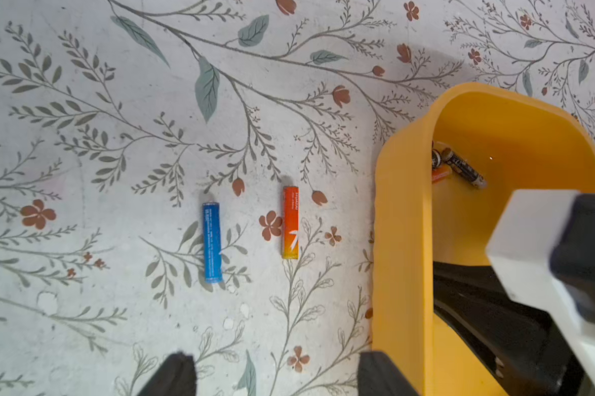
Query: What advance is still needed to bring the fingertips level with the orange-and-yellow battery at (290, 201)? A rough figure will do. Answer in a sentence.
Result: In the gripper's forward direction, the gap from the tips to the orange-and-yellow battery at (290, 201) measures 12 centimetres.
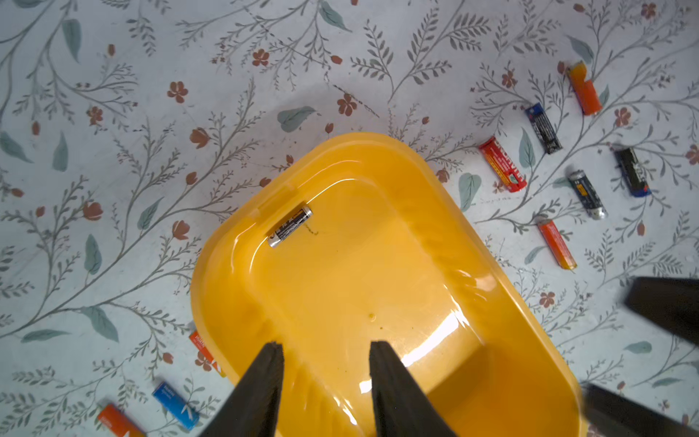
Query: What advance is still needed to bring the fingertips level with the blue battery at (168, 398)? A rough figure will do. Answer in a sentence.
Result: In the gripper's forward direction, the gap from the tips to the blue battery at (168, 398) measures 5 centimetres.
